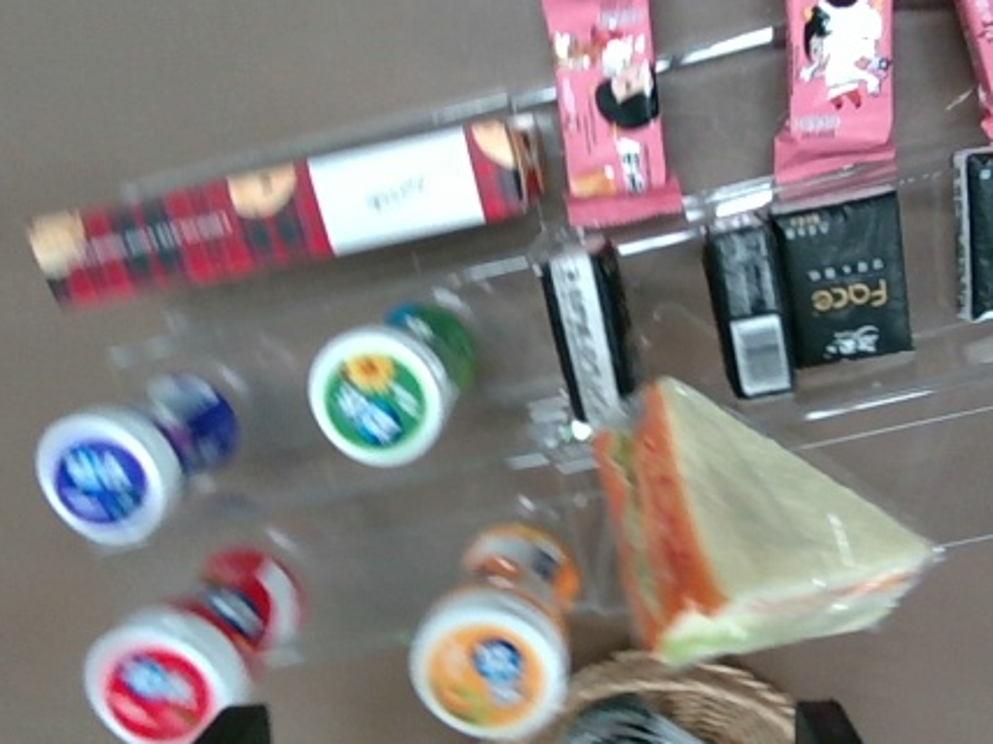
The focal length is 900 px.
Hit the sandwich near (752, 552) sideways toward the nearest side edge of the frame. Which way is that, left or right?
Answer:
right
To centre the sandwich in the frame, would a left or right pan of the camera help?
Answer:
right
